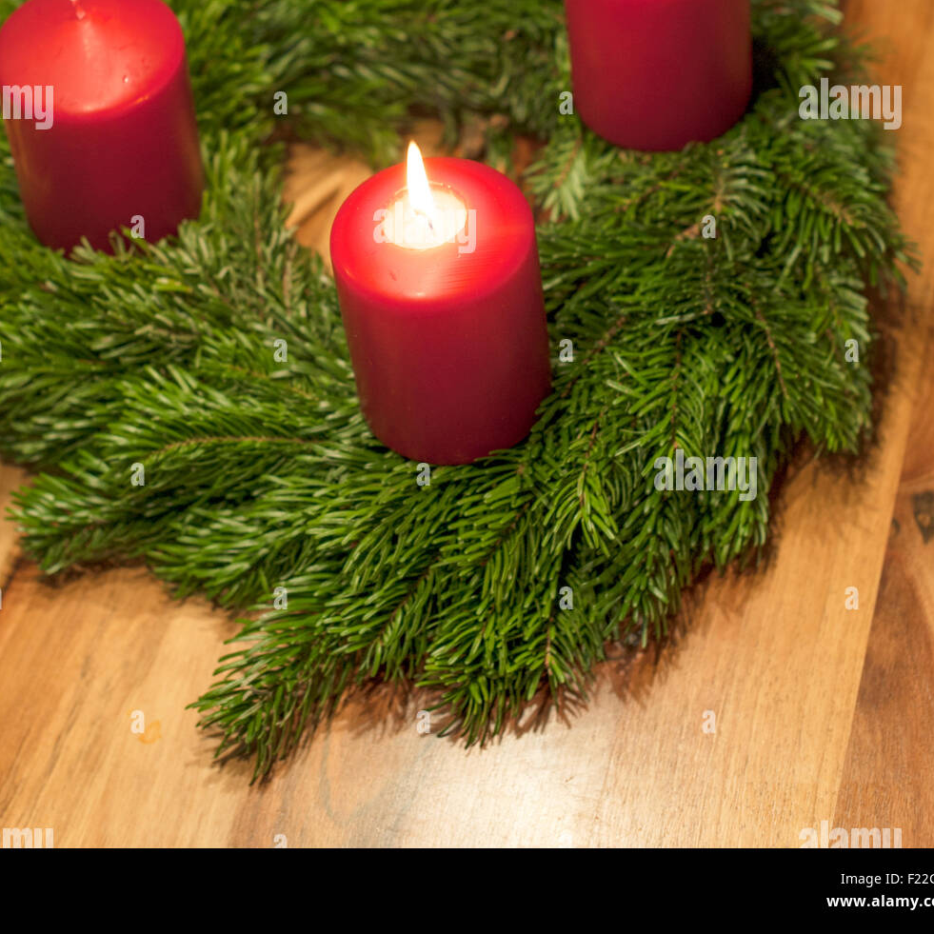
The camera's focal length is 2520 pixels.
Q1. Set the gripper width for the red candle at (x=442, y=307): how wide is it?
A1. Approx. 0.054 m

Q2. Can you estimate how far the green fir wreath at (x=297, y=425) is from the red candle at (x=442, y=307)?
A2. Approx. 0.079 m

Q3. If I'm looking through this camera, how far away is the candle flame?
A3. Approx. 0.694 m

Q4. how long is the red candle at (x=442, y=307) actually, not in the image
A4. Approx. 0.089 m

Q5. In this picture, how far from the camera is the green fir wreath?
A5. Approx. 0.746 m

